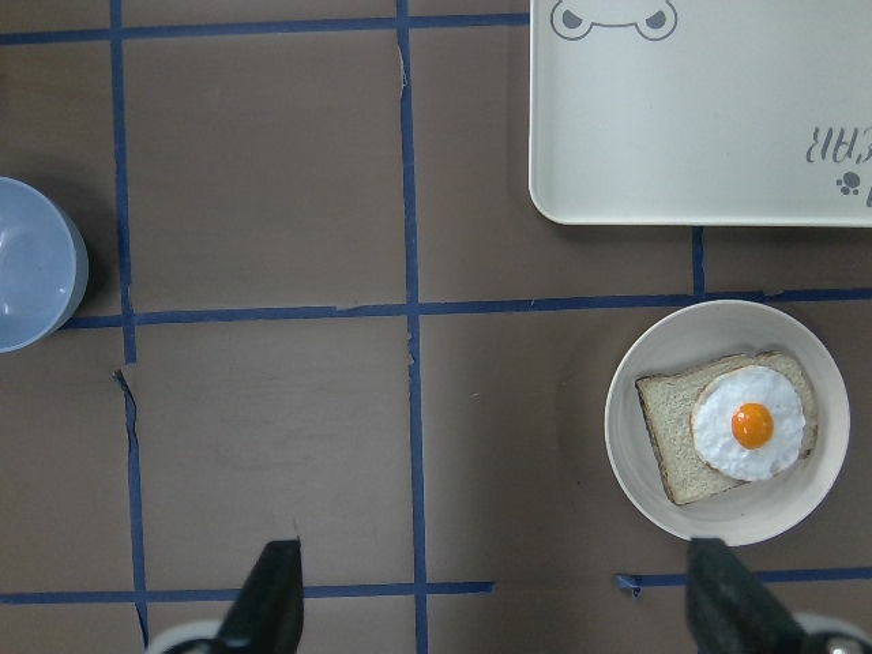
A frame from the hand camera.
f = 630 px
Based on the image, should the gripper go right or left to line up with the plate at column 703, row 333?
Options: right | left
right

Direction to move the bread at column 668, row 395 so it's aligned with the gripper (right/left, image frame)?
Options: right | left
left

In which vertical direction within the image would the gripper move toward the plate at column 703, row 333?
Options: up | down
up

